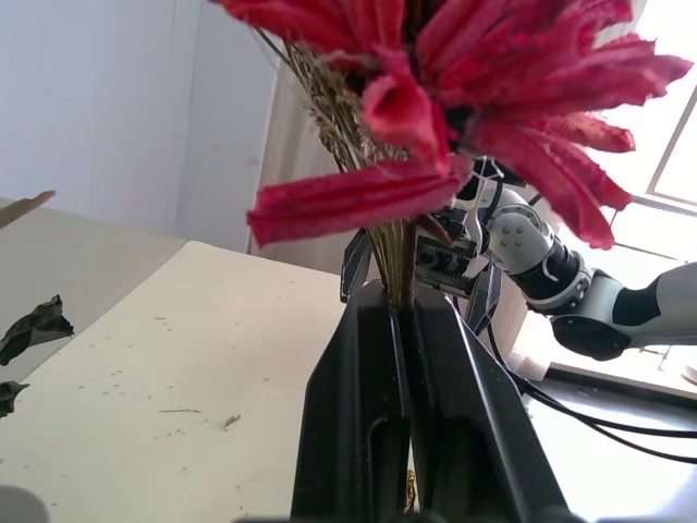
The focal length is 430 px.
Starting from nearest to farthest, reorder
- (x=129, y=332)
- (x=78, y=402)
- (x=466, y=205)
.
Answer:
(x=466, y=205), (x=78, y=402), (x=129, y=332)

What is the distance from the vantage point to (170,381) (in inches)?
15.45

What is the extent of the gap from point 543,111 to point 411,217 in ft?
0.09

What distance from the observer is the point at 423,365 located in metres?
0.07

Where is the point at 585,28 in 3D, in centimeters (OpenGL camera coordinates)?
(3.6, 3.6, -6.3)

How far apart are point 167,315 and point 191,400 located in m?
0.15

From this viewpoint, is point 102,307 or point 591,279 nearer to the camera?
point 591,279

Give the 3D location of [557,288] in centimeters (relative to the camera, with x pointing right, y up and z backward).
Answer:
(18.2, -2.0, -37.0)

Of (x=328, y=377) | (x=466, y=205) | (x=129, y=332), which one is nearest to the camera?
(x=328, y=377)

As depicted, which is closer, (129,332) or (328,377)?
(328,377)

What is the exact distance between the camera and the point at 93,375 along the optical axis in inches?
14.87

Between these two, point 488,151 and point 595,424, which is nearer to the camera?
point 488,151

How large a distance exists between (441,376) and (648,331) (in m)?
0.36

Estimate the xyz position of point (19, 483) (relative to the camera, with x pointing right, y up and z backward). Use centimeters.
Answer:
(-21.3, -14.1, -27.3)

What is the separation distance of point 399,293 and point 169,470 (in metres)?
0.30

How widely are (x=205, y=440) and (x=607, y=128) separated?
1.152 ft

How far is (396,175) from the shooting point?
65 millimetres

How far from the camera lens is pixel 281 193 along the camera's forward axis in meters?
0.06

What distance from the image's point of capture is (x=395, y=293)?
0.257ft

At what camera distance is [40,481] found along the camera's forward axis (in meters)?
0.28

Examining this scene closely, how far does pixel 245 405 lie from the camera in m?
0.39

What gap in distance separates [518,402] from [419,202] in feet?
0.11

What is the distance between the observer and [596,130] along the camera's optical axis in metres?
0.07
